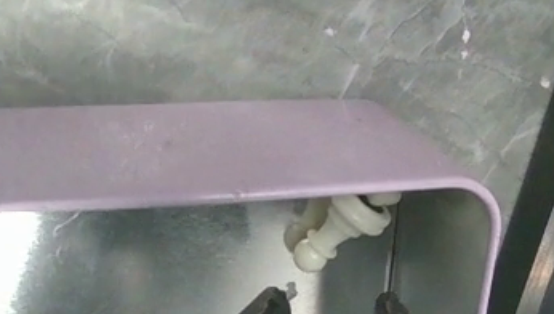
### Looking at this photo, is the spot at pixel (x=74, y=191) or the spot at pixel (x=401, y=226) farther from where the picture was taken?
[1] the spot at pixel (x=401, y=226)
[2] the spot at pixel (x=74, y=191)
[1]

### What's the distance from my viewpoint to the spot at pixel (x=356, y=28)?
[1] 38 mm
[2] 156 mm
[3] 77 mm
[2]

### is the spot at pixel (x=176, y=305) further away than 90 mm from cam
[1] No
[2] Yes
[2]

